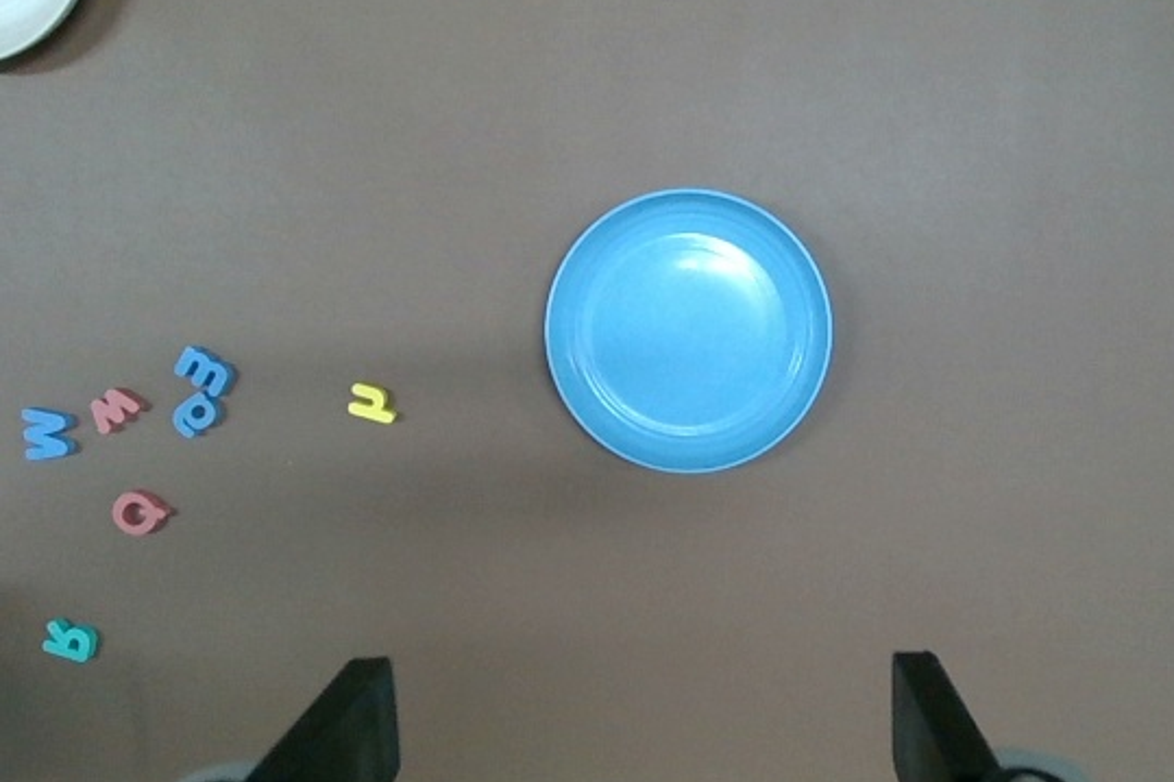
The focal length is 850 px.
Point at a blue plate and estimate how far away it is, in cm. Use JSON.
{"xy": [689, 312], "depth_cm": 60.0}
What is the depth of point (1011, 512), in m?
0.624
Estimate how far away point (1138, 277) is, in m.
0.599
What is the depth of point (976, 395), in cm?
61.2
